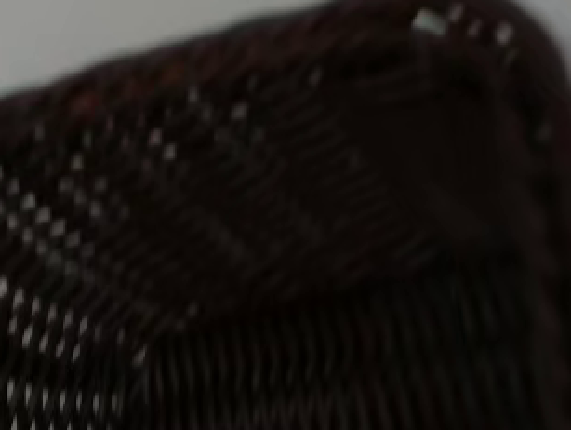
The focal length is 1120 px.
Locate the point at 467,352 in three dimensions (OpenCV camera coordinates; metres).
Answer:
(0.054, 0.041, 0.333)

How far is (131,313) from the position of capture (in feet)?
1.251

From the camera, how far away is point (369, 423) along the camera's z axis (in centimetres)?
34.0

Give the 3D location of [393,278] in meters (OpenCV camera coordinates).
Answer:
(0.034, 0.020, 0.351)

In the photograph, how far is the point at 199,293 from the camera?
375 mm

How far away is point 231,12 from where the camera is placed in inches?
15.93

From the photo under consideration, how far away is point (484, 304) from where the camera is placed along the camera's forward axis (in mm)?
336

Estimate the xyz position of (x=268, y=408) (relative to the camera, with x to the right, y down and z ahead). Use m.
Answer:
(-0.005, 0.061, 0.359)

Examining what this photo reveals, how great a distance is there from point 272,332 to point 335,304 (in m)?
0.024

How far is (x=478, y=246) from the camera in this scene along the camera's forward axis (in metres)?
0.340

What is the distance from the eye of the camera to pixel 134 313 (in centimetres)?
38.1

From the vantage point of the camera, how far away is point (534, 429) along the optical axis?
1.035 feet

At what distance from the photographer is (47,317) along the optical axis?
0.375 meters
